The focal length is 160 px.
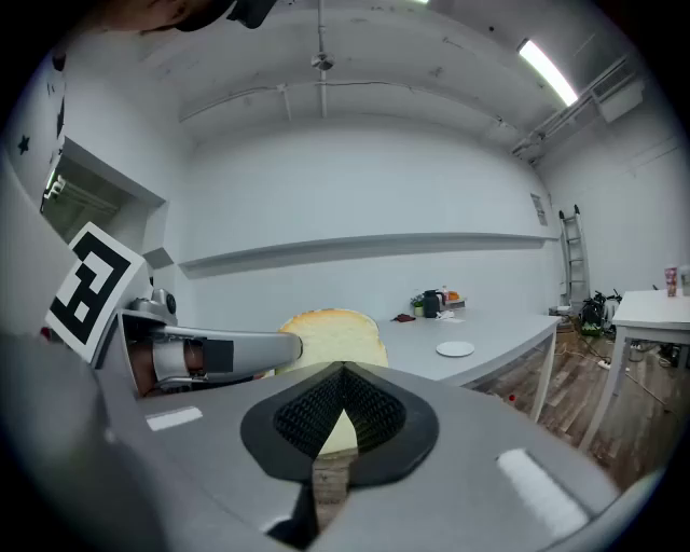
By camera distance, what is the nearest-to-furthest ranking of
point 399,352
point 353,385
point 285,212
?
point 353,385 < point 399,352 < point 285,212

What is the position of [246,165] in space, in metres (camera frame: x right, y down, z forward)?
(-0.987, -1.106, 1.286)

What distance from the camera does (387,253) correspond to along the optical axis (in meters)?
1.438

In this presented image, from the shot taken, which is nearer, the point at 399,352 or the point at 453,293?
the point at 399,352

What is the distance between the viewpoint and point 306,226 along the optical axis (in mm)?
1271

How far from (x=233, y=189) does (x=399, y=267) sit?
1.736 metres

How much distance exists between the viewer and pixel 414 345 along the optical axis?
0.700 m

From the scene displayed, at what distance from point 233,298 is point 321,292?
2.702 feet

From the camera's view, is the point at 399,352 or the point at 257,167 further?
the point at 257,167

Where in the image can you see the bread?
(329, 334)

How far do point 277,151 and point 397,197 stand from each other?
1258 millimetres

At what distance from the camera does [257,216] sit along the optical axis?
1257mm

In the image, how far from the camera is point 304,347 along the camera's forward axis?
12.8 cm

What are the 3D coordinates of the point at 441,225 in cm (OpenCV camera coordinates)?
(89.1, -47.3, 135.4)

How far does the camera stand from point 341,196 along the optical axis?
4.306 feet

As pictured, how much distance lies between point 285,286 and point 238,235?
604mm

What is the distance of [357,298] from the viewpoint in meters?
1.370

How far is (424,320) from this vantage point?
1136 millimetres
